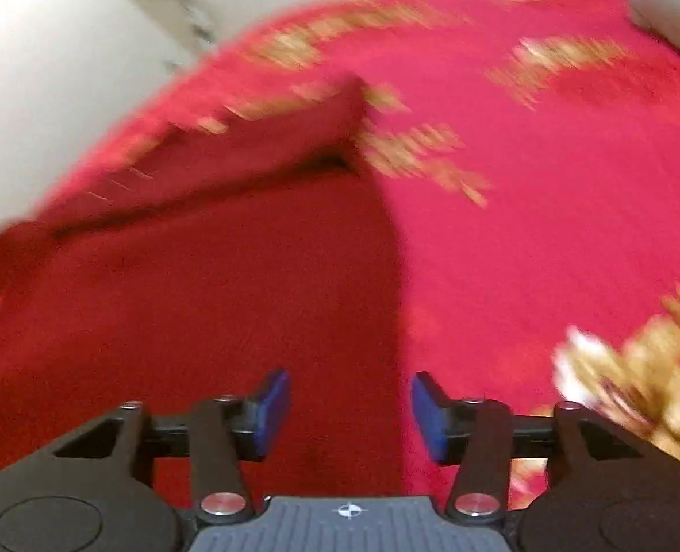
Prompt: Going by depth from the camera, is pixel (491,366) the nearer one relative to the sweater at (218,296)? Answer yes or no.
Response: yes

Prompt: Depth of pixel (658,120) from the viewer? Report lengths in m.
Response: 0.372 metres

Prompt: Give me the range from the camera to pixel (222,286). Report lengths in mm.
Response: 327 millimetres

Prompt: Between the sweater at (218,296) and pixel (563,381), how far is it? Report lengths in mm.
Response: 247 millimetres

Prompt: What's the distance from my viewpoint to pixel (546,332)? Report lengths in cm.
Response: 23.6 centimetres

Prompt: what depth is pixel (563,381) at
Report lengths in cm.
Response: 21.1 centimetres

